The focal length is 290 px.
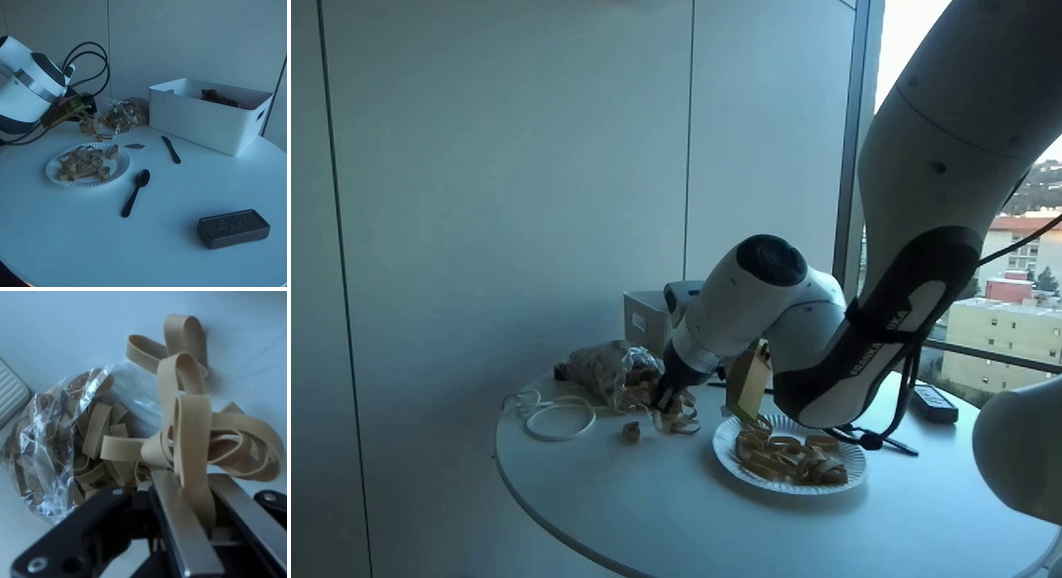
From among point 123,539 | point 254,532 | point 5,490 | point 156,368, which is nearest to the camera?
point 254,532

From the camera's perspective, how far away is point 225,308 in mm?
155

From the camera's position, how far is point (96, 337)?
220 millimetres

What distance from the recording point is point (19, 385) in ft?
1.089

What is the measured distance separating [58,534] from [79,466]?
0.617ft

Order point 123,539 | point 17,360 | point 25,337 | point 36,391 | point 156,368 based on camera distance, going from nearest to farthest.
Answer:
point 123,539
point 156,368
point 25,337
point 17,360
point 36,391

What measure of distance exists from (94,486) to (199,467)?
19.0cm

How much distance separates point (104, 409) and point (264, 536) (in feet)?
0.575

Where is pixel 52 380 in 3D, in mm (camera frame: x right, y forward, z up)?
(-94, 299, 56)

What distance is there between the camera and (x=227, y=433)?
0.136m

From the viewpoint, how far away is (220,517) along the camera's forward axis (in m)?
0.125

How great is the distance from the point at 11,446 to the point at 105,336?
6.76 inches

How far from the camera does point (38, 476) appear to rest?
266 millimetres

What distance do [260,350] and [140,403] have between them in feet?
0.363

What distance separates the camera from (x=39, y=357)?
28.1cm

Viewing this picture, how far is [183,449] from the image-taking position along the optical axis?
11.8 cm

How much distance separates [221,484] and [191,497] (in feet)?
0.061

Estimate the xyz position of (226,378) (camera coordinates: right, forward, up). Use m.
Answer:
(0.052, 0.186, 0.035)

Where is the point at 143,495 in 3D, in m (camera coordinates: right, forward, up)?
(0.000, 0.119, -0.025)

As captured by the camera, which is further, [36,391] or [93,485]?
[36,391]

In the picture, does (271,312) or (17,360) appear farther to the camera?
(17,360)

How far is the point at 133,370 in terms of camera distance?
223 millimetres
